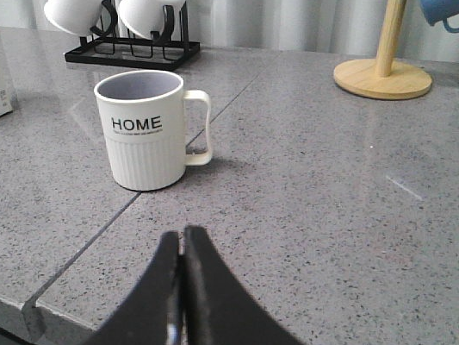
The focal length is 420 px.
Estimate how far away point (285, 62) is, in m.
0.703
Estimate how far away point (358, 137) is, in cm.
47.4
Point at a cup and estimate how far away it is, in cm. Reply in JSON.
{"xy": [140, 103], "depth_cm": 35.9}
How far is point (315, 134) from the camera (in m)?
0.487
